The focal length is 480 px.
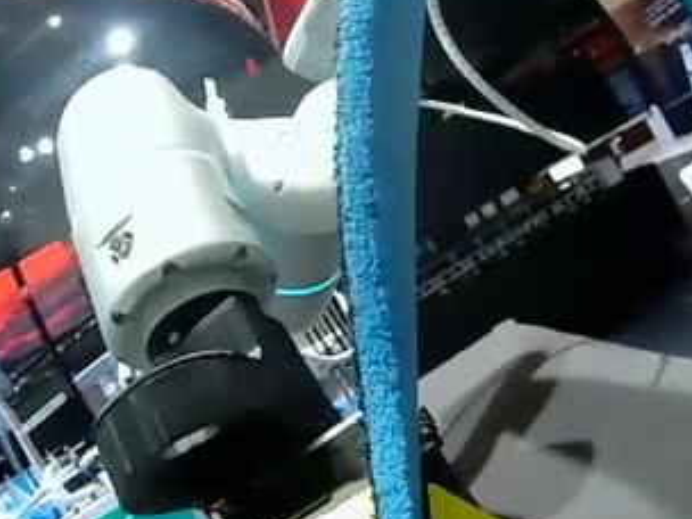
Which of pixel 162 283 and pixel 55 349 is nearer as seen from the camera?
pixel 162 283

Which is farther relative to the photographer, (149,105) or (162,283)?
(149,105)

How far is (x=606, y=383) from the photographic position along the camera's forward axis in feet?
1.415

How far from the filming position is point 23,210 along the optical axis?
5.424 metres

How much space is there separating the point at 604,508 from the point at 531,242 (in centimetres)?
216.1

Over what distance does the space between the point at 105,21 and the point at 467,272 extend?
175.29 inches

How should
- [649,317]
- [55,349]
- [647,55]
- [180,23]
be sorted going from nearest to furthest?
[649,317], [647,55], [180,23], [55,349]

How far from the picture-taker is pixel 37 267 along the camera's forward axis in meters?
5.410

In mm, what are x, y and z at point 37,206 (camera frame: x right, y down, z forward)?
(-4163, -816, 5480)

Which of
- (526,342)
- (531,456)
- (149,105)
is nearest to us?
(149,105)

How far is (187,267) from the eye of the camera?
20.3 cm

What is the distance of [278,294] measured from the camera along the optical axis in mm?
347

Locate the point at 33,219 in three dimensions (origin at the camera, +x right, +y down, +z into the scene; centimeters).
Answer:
(-423.2, -64.3, 547.2)

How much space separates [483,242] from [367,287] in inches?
93.45

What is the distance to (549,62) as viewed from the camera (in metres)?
2.681

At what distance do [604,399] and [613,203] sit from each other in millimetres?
2269

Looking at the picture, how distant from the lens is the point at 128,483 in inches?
4.87

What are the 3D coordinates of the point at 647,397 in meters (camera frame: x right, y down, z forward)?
(0.269, 0.121, 0.359)

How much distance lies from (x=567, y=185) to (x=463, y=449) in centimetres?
217.9

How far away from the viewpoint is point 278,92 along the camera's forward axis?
2276mm

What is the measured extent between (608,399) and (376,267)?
0.442m

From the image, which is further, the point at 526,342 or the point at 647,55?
the point at 647,55

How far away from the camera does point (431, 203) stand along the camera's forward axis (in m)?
2.378
